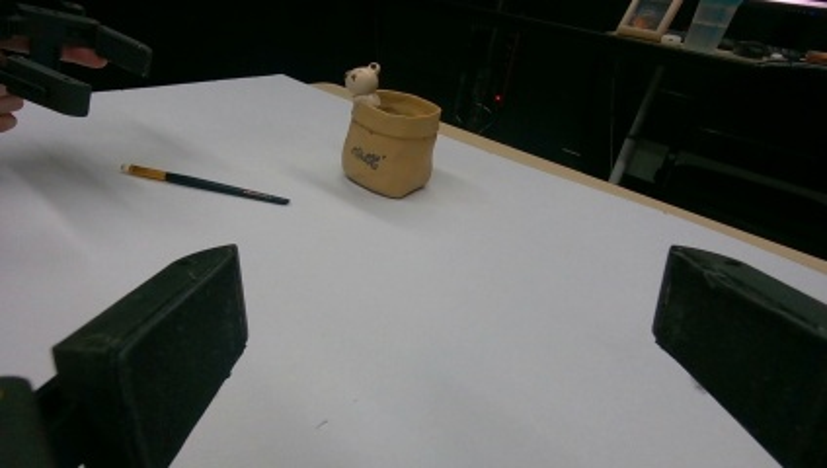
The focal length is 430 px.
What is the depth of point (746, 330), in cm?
7.0
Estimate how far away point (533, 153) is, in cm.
202.7
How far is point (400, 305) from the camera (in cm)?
26.5
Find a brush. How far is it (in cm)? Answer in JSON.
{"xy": [203, 184], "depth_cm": 35.3}
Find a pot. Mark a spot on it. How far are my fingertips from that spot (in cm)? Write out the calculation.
Where the fingertips would meet: pixel (446, 258), depth: about 11.2 cm
Pot: pixel (391, 141), depth: about 35.5 cm
Forward = object depth - fingertip depth = 35.5 - 11.2 = 24.3 cm
Right of the fingertips: about -2.7 cm
Down from the fingertips: about -8.3 cm
Distance = sqrt(forward^2 + right^2 + down^2) = sqrt(24.3^2 + (-2.7)^2 + (-8.3)^2) = 25.8 cm
